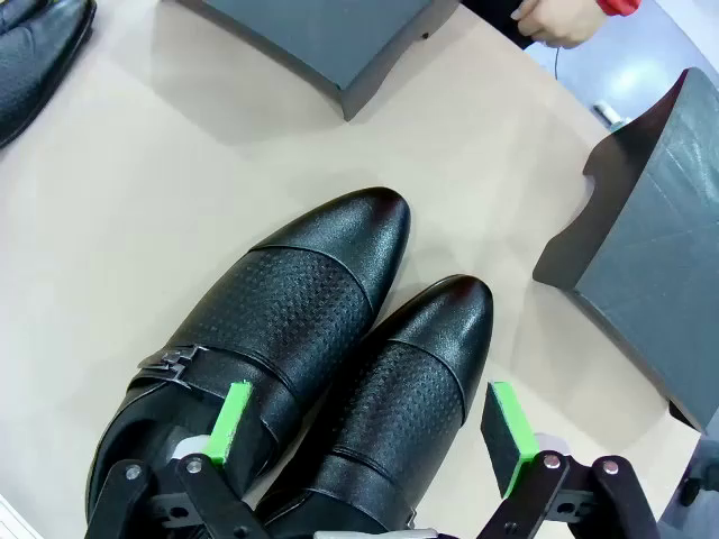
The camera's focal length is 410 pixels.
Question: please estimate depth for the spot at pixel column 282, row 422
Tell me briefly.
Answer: About 17.3cm.

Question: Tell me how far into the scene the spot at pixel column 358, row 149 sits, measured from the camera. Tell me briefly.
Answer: I'd estimate 28.1cm.

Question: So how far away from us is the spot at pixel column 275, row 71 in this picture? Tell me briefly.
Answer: 28.0cm.

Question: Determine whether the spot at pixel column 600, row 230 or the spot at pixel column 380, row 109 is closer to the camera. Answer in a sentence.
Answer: The spot at pixel column 600, row 230 is closer to the camera.

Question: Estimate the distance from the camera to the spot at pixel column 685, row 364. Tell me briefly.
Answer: Looks like 23.5cm.

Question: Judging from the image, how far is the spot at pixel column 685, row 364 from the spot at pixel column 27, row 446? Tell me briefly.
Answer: It's about 49.7cm.

